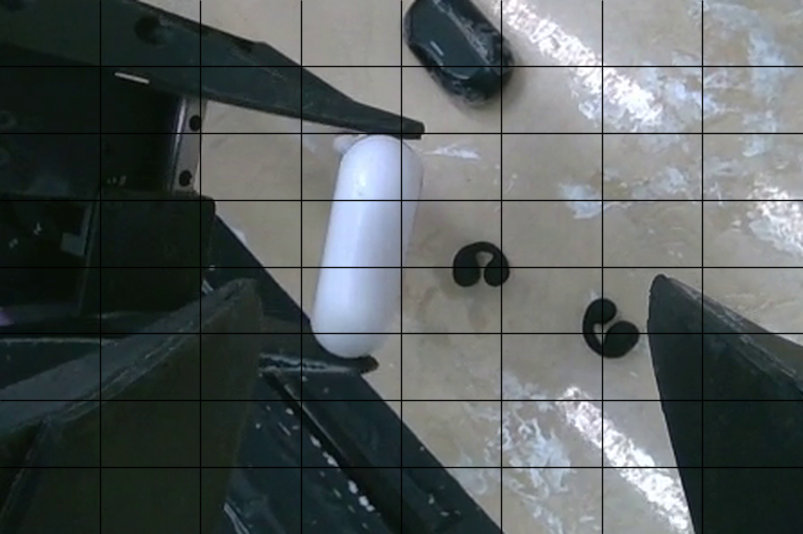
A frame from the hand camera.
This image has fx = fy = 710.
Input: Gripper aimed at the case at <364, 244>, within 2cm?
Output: no
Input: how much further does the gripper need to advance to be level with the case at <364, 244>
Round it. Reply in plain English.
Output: 4cm in the pointing direction.
